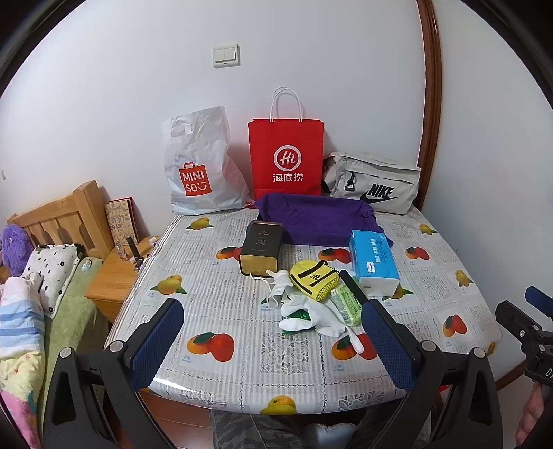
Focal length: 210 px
- camera-to-spot at (320, 372) distance: 28.1cm
- depth excess of the spot at (368, 389) over the spot at (423, 343): 18.1cm
- the spot at (237, 88) depth from viewpoint: 57.6cm
- lens-to-spot at (314, 394) distance: 25.2cm
